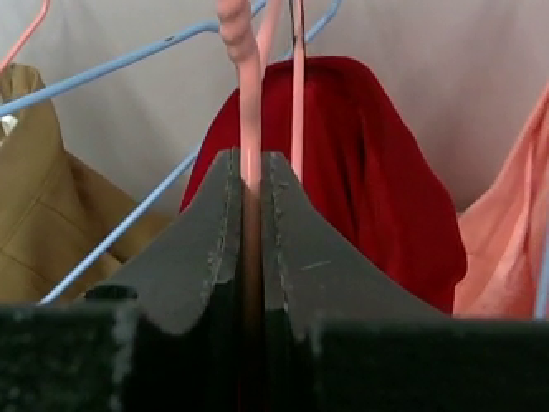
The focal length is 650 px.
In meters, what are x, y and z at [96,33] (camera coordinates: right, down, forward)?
(-0.123, -0.119, 0.436)

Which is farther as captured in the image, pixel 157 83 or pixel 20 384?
pixel 157 83

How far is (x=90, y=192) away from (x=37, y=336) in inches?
18.62

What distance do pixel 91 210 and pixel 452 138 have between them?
0.950 ft

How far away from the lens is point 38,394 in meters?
0.036

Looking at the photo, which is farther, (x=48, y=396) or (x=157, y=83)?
(x=157, y=83)

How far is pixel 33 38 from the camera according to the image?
17.27 inches

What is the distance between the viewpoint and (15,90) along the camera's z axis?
0.433m

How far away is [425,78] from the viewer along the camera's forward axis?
1.528 feet

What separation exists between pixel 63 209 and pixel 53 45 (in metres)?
0.116

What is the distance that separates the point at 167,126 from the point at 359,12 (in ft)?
0.594

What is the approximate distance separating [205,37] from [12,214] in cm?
17.7

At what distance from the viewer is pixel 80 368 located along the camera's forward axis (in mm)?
36

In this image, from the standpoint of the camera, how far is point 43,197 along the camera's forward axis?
1.430ft

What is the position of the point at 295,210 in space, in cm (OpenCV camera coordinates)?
(0.3, 0.1, 10.7)

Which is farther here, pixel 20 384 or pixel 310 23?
pixel 310 23

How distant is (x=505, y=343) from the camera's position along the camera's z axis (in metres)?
0.038

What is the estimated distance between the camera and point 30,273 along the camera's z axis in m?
0.435

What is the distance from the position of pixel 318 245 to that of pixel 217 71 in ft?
1.279

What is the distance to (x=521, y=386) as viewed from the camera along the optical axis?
0.037 m

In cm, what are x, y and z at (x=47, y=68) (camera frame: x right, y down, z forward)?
(-16.6, -10.0, 45.8)
